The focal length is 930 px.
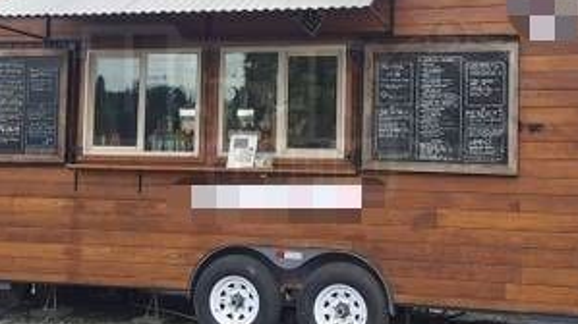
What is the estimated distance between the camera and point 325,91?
832cm

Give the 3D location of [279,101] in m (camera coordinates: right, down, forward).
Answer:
(-0.09, -0.55, 8.45)

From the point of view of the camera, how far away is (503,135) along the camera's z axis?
7725mm

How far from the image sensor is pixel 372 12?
806 centimetres

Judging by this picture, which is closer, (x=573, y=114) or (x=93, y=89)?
(x=573, y=114)

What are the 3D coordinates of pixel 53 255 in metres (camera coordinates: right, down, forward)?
(-2.24, 0.88, 9.02)

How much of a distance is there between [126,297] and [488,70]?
4.57 metres

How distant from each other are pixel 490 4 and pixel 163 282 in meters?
3.84

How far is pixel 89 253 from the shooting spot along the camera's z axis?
892 centimetres

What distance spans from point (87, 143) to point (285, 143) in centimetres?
195

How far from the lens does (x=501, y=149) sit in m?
7.72

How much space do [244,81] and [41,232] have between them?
245 centimetres

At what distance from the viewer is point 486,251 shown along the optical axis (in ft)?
25.5

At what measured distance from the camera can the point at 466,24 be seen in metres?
7.89

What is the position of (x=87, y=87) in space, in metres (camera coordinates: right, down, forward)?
(-1.92, -0.71, 8.95)

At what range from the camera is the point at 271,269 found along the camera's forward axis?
328 inches

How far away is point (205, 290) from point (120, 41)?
2.48 metres

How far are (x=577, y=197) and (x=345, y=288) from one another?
2.07 m

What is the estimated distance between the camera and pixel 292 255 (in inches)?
324
